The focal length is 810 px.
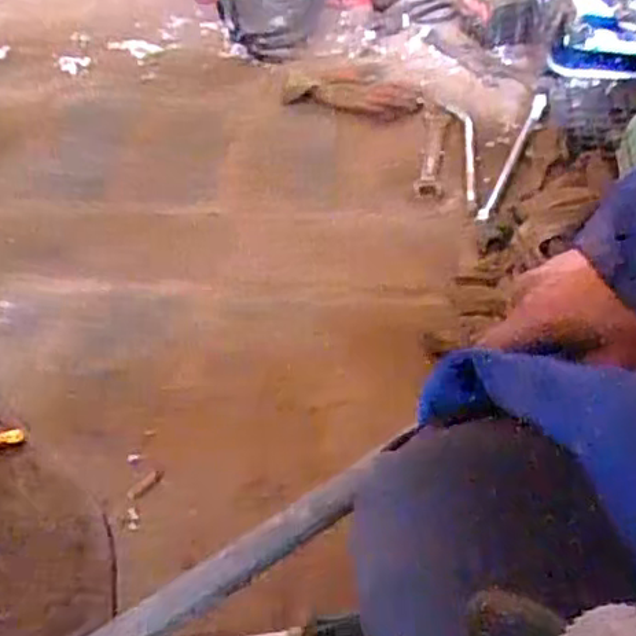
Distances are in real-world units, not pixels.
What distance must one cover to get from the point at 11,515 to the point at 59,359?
0.519 meters

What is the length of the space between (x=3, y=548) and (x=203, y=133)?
0.957 meters

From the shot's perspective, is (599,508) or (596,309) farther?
(596,309)

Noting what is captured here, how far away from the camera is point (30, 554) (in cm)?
41.4

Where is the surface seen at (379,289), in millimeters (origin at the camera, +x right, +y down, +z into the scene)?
(79, -36, 1020)

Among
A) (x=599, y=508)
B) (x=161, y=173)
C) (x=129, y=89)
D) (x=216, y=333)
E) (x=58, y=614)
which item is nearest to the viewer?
(x=599, y=508)

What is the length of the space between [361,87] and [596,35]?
41.1cm

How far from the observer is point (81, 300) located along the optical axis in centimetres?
100.0

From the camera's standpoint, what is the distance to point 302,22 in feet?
4.968

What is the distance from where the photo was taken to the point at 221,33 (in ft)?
4.968

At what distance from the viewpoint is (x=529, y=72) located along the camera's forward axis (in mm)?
1490

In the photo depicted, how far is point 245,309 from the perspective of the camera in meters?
0.968

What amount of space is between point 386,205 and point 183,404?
1.536ft

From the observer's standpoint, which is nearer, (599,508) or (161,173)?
(599,508)

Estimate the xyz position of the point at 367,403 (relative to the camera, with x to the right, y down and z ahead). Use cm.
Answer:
(5.4, 9.3, 87.1)

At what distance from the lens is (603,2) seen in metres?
1.319

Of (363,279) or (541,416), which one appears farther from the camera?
(363,279)

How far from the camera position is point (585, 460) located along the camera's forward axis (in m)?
0.351

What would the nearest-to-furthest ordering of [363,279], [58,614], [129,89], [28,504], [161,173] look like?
[58,614] < [28,504] < [363,279] < [161,173] < [129,89]

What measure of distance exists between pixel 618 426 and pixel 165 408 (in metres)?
0.577

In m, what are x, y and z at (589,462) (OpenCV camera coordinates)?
(0.121, 0.064, 0.350)

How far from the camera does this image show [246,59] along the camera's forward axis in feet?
4.864

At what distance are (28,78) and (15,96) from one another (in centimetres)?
4.3
